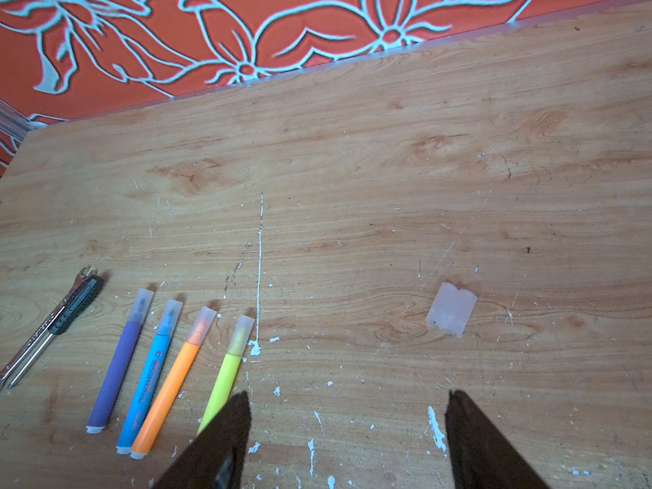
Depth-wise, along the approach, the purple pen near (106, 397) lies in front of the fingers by one hundred forty-two millimetres.
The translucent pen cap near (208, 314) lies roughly two hundred sixty-four millimetres from the fingertips.
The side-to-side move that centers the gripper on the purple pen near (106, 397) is two hundred forty-one millimetres left.
